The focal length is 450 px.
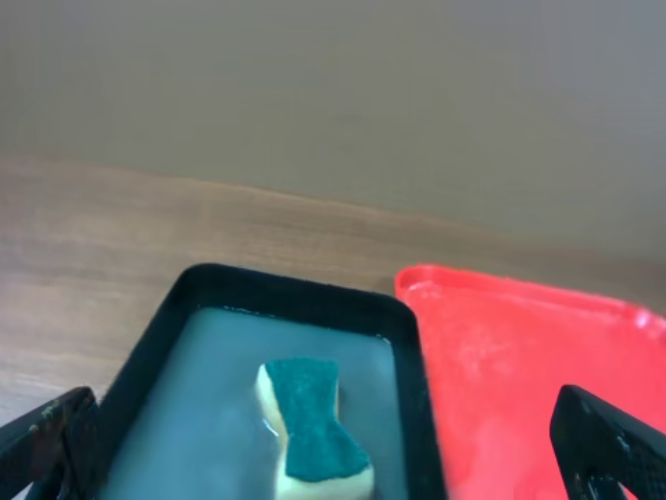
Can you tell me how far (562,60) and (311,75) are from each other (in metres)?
0.306

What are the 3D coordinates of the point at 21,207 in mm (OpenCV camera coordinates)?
(-326, -44, 464)

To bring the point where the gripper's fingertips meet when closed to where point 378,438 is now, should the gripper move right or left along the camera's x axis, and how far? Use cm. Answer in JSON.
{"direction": "right", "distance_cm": 3.1}

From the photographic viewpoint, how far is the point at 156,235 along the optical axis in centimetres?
46.9

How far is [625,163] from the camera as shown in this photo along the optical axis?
61.4cm

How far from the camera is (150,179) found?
0.584 m

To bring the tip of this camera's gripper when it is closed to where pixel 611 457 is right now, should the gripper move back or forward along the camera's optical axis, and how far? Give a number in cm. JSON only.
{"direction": "back", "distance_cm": 1.9}

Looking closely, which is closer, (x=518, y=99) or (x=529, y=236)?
(x=518, y=99)

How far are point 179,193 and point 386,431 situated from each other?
0.397 metres

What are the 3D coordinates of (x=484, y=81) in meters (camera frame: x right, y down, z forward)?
(0.188, -0.208, 0.557)

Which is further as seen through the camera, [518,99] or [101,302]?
[518,99]

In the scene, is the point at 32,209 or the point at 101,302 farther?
the point at 32,209

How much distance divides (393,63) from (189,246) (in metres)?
0.324

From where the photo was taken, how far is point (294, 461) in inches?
9.51

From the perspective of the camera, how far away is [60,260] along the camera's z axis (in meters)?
0.399

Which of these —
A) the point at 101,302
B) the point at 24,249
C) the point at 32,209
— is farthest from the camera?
the point at 32,209

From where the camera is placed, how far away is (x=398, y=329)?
37.0cm

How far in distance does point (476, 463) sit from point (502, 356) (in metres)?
0.125

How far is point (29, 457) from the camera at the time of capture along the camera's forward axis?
7.3 cm

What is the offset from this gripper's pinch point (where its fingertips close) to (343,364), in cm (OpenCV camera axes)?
(1.0, 5.4, 25.2)

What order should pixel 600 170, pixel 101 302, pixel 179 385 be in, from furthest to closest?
pixel 600 170 > pixel 101 302 > pixel 179 385

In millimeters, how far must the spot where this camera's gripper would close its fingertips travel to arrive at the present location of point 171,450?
206

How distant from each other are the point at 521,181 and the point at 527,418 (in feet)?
1.256

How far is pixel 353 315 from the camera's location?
14.81 inches

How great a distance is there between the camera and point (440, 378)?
355 mm

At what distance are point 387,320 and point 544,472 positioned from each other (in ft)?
0.498

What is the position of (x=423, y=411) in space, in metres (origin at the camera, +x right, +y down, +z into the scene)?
(0.058, 0.104, 0.289)
